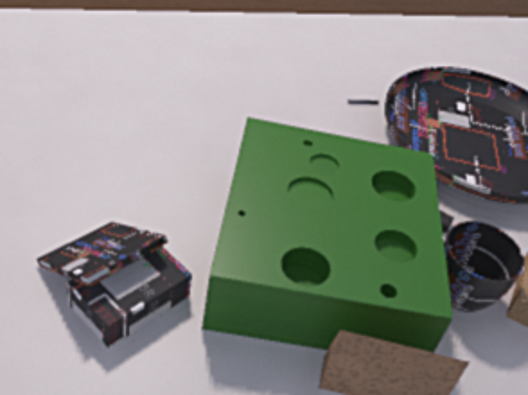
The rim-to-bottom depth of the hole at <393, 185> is 1.5 cm.
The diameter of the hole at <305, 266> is 3.4 cm.
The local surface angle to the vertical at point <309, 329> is 0°.
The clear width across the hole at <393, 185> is 3.7 cm.
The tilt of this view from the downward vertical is 47°.
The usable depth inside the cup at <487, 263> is 4.8 cm.
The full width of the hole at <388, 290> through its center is 1.2 cm.
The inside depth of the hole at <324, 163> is 0.3 cm.
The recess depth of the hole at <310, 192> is 0.4 cm.
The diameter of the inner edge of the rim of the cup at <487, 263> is 5.9 cm.
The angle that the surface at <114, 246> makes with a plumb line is 59°.
